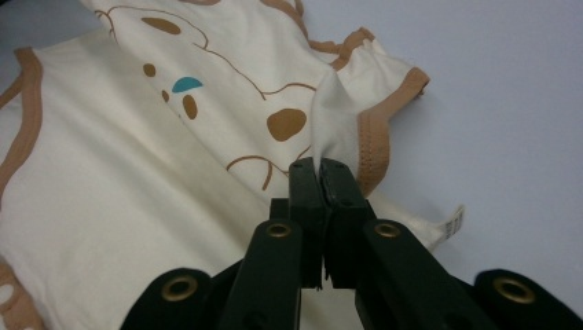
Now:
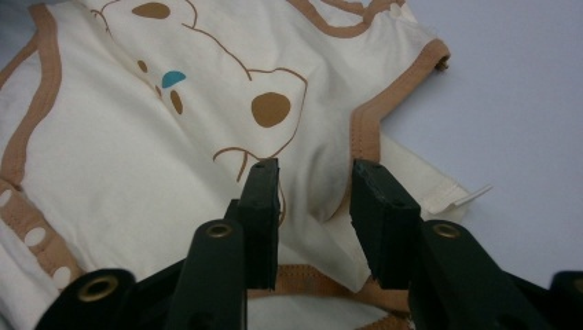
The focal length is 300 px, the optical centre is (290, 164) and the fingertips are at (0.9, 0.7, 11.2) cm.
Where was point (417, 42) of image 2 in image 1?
[399, 70]
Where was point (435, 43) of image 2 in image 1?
[415, 70]
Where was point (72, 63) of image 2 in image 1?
[52, 109]
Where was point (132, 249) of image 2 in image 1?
[99, 307]
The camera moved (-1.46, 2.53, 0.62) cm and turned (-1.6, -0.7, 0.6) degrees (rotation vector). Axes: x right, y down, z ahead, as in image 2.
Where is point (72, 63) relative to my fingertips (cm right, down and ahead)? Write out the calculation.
Same point in image 1: (52, 109)
Lens distortion: small
Corrected for the turn = (52, 109) rotated by (1.6, 0.7, -0.6) degrees = (56, 103)
Shift in y = 103 - 63 = 40 px
Pixels from centre = 103 - 164 = -61 px
Depth = (focal length · move down - pixels from centre · move ahead) / shift = (300 · 2.53 - (-61) · 0.62) / 40 = (759 - (-37.82)) / 40 = 796.82 / 40 = 19.9 cm
Right of the camera ≈ -14.7 cm
Down from the camera ≈ -6.8 cm
Offset = (right, down, depth) - fingertips = (-14.7, -6.8, 19.9) - (0.9, 0.7, 11.2) = (-15.6, -7.5, 8.7) cm
Between the fingers? no
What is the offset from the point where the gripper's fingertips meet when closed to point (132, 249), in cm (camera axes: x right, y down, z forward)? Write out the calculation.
Same point in image 1: (99, 307)
Lens distortion: small
Corrected for the turn = (99, 307) rotated by (1.6, 0.7, -0.6) degrees = (108, 298)
Shift in y = 298 - 249 = 49 px
Pixels from centre = 298 - 164 = 134 px
Depth = (focal length · move down - pixels from centre · move ahead) / shift = (300 · 2.53 - 134 · 0.62) / 49 = (759 - 83.08) / 49 = 675.92 / 49 = 13.8 cm
Right of the camera = (x - centre x) · depth / focal length = (132 - 290) · 13.8 / 300 = -7.3 cm
Down from the camera = (y - centre y) · depth / focal length = (249 - 164) · 13.8 / 300 = 3.9 cm
Offset = (right, down, depth) - fingertips = (-7.3, 3.9, 13.8) - (0.9, 0.7, 11.2) = (-8.2, 3.2, 2.6) cm
Between the fingers? no
